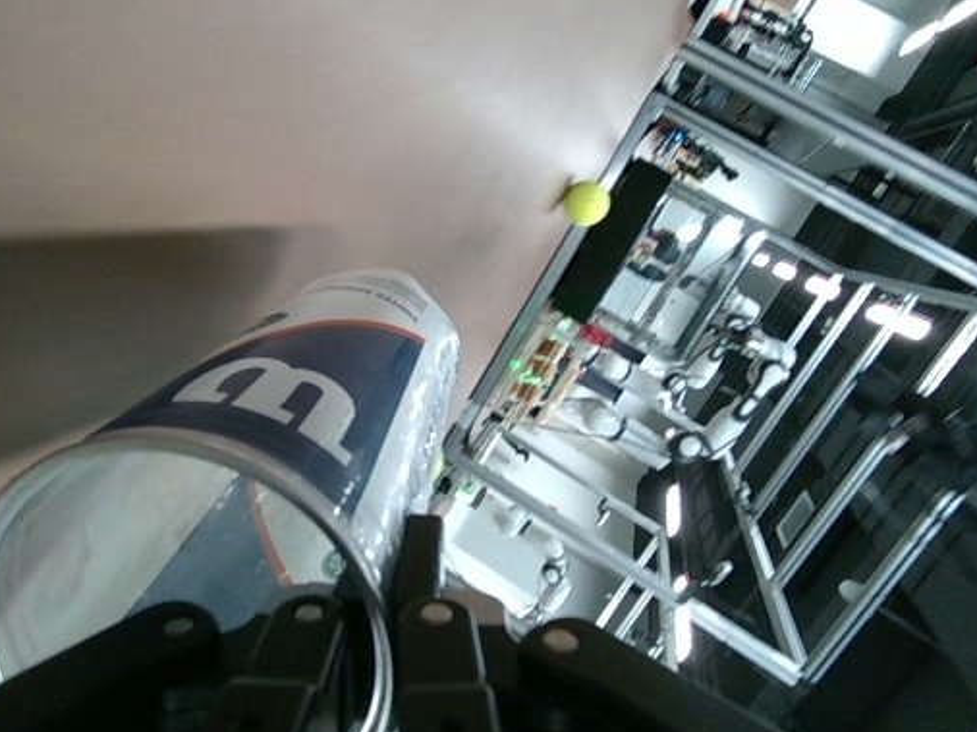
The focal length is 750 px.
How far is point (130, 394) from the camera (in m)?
0.262
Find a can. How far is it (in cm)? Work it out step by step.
Pixel: (275, 468)
Opposite edges: (39, 461), (403, 516)
Span in the image = √((403 − 39)² + (516 − 461)²) = 368 px
Physical span ≈ 6.3 cm
Distance = focal length × physical span ÷ span in the image = 750 × 6.3 ÷ 368 = 12.8 cm
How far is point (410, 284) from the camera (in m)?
0.262
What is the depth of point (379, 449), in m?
0.146
